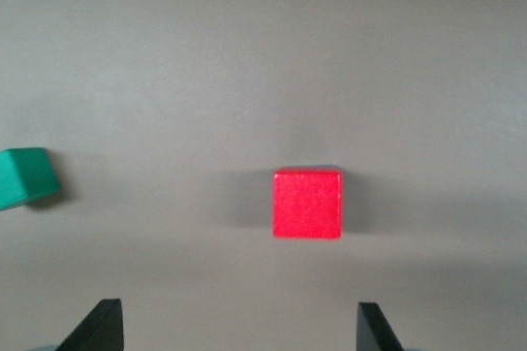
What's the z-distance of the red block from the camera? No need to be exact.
roughly 30 centimeters

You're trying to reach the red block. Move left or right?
right

